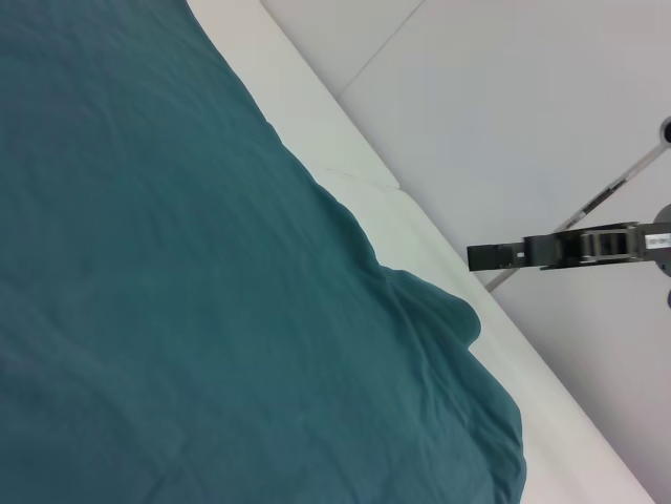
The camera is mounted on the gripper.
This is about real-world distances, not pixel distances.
Straight-line distance, the spot at (522,16) to the spot at (336,349): 23.1 inches.
The z-distance from the camera to the spot at (336,349) is 18.0 inches.
The spot at (563,452) is at a depth of 25.6 inches.
Of the spot at (157,217) and the spot at (497,95), the more remote from the camera is the spot at (497,95).
Relative to the camera, the spot at (264,353) sits at a depth of 15.4 inches.
Given the spot at (130,75) and the spot at (522,16), the farther one from the lens is the spot at (522,16).
The estimated distance from the spot at (264,353) to the spot at (130,75) is 10.7 inches.
The direct distance between the spot at (563,452) and the spot at (157,217) works out to 18.8 inches.
